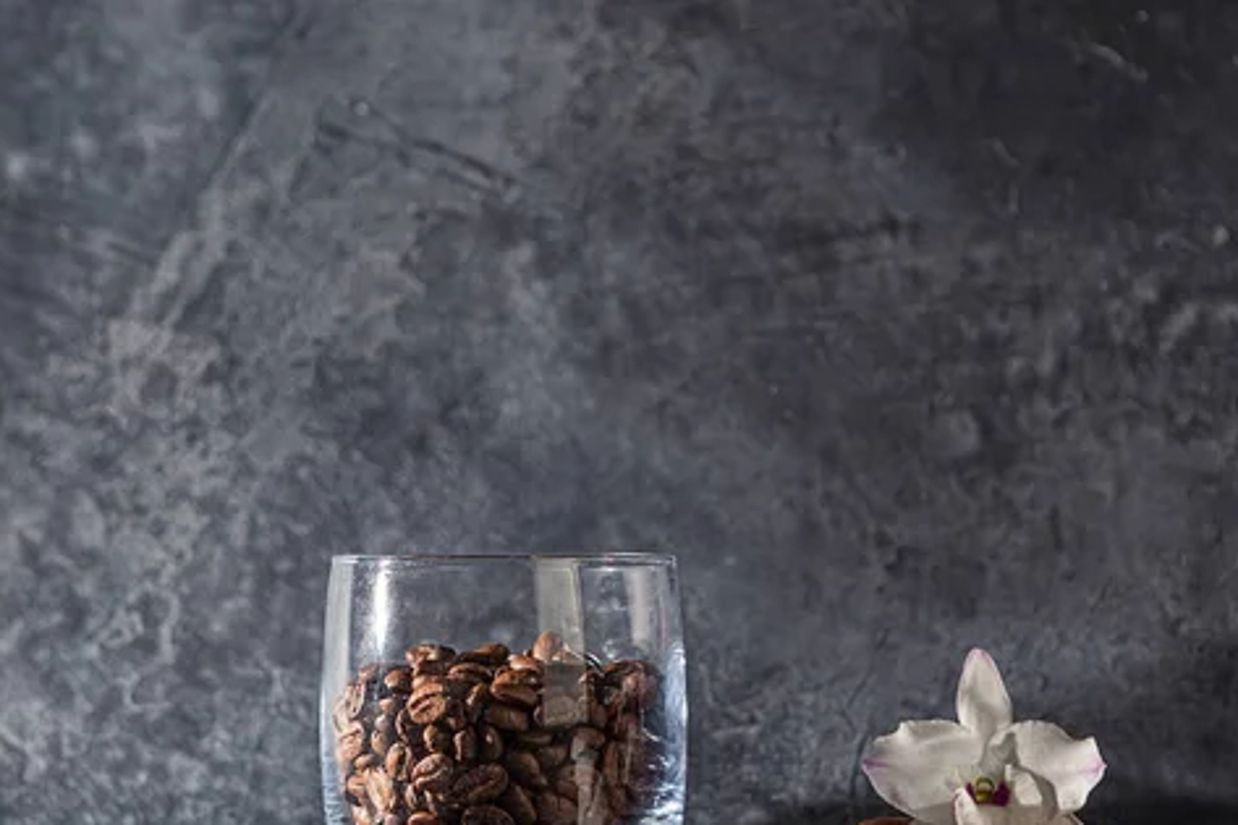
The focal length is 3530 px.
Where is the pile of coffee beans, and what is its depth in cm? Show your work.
Location: (495, 745)
Edge pixels: (336, 752), (655, 737)
Apparent span = √((655 − 336)² + (752 − 737)²) = 319 px
Physical span ≈ 7.2 cm
Depth = focal length × physical span / apparent span = 3530 × 7.2 / 319 = 79.7 cm
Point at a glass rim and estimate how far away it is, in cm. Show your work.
Location: (514, 559)
Edge pixels: (331, 559), (673, 559)
Apparent span = 673 − 331 = 342 px
Physical span ≈ 7.9 cm
Depth = focal length × physical span / apparent span = 3530 × 7.9 / 342 = 81.5 cm
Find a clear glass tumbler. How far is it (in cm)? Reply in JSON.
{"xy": [506, 729], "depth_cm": 78.6}
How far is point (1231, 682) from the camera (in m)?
0.853
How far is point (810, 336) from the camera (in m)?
0.872
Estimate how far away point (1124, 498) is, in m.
0.857
